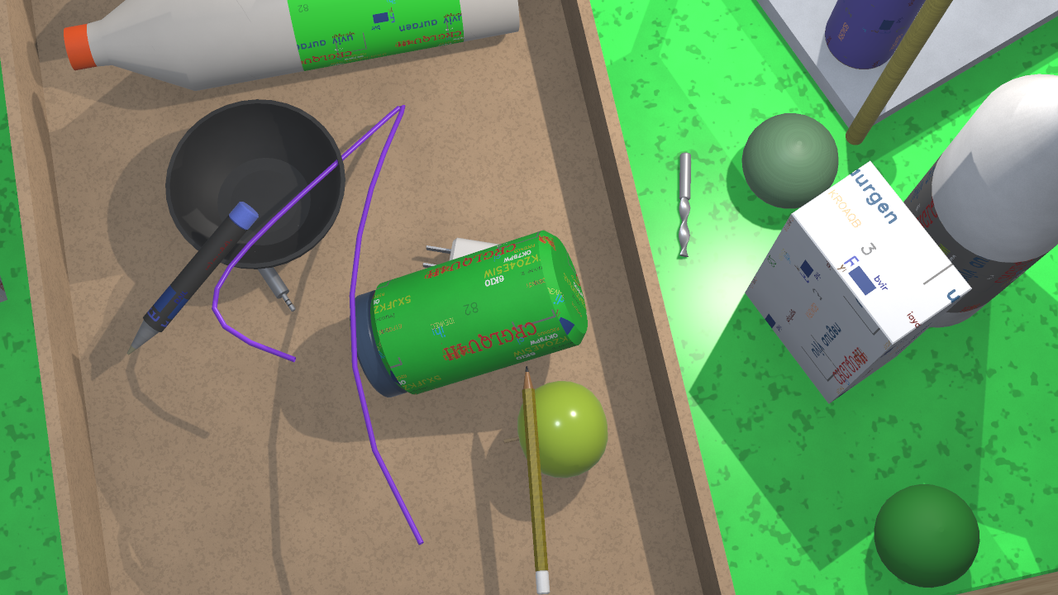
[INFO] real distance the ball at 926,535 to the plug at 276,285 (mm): 463
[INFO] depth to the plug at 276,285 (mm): 1020
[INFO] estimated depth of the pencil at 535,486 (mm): 935
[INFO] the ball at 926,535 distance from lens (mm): 930
